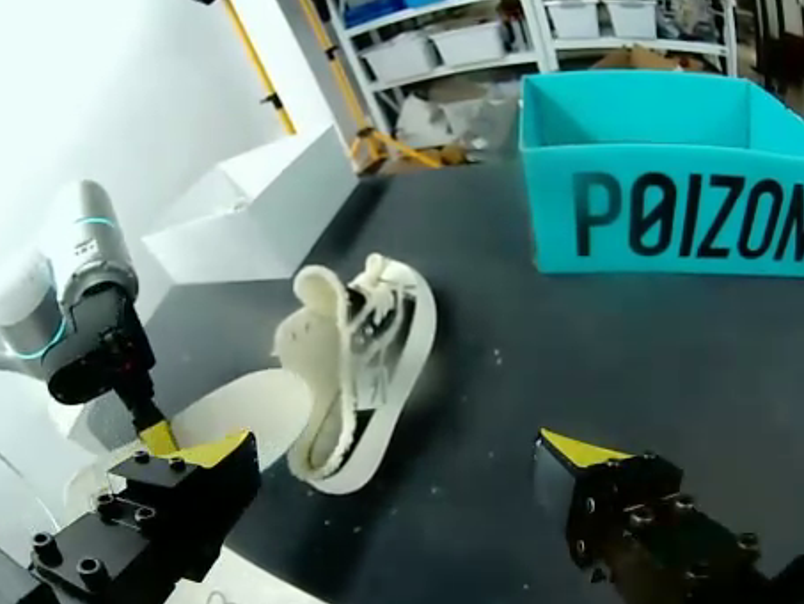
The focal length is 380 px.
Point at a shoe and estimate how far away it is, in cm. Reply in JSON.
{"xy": [357, 340], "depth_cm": 30.7}
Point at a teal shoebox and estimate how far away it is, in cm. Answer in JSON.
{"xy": [657, 171], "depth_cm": 26.5}
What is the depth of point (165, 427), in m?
0.24
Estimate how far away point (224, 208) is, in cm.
85.6
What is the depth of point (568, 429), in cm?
27.9
